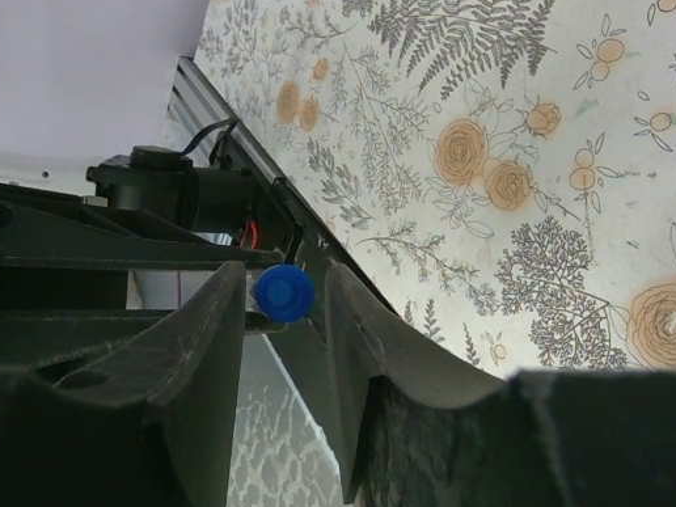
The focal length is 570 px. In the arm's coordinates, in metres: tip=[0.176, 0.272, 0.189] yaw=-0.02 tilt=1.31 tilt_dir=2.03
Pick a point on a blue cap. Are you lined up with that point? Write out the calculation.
Blue cap: at (284, 287)
Spot straight below the gripper: (658, 277)
Offset right in the picture ~ 0.018 m, after correcting for the viewing angle (in raw pixels, the point is left of the landing spot)
Offset up in the picture ~ -0.004 m
Picture right, in the arm's axes = (cos(yaw), sin(yaw)) = (cos(-0.02), sin(-0.02)) = (1.000, -0.020)
Picture up, in the arm's axes = (-sin(yaw), cos(yaw)) = (0.020, 1.000)
Move = offset right * picture right + offset up * picture up = 0.018 * (1.000, -0.020) + (-0.004) * (0.020, 1.000) = (0.018, -0.004) m
Goal = tip + move = (0.176, 0.272) + (0.018, -0.004) = (0.194, 0.268) m
Distance to move = sqrt(0.018**2 + (-0.004)**2) = 0.018 m
Lined up (within 0.02 m)? 0.018 < 0.02, so yes
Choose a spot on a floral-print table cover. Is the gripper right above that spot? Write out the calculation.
Floral-print table cover: at (527, 75)
Spot straight below the gripper: (658, 277)
Offset right in the picture ~ -0.054 m
Offset up in the picture ~ 0.109 m
Picture right, in the arm's axes = (cos(yaw), sin(yaw)) = (cos(-0.02), sin(-0.02)) = (1.000, -0.020)
Picture up, in the arm's axes = (-sin(yaw), cos(yaw)) = (0.020, 1.000)
Move = offset right * picture right + offset up * picture up = -0.054 * (1.000, -0.020) + 0.109 * (0.020, 1.000) = (-0.052, 0.110) m
Goal = tip + move = (0.176, 0.272) + (-0.052, 0.110) = (0.124, 0.382) m
Distance to move = sqrt((-0.052)**2 + 0.110**2) = 0.122 m
Lined up (within 0.02 m)? 0.122 >= 0.02, so no
